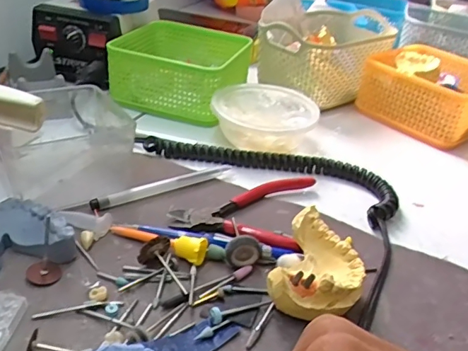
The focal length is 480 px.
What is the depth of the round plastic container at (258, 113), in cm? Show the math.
Edges: (210, 107), (320, 115)
Actual size ≈ 11.0 cm
Size in pixels = √((320 − 210)² + (115 − 107)²) = 110 px
Depth = focal length × actual size / size in pixels = 480 × 11.0 / 110 = 48.0 cm
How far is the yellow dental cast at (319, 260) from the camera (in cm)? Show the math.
Edges: (310, 205), (310, 321)
Actual size ≈ 7.3 cm
Size in pixels = 321 − 205 = 116 px
Depth = focal length × actual size / size in pixels = 480 × 7.3 / 116 = 30.2 cm
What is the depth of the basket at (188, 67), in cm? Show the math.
Edges: (106, 49), (246, 80)
Actual size ≈ 16.2 cm
Size in pixels = √((246 − 106)² + (80 − 49)²) = 143 px
Depth = focal length × actual size / size in pixels = 480 × 16.2 / 143 = 54.4 cm
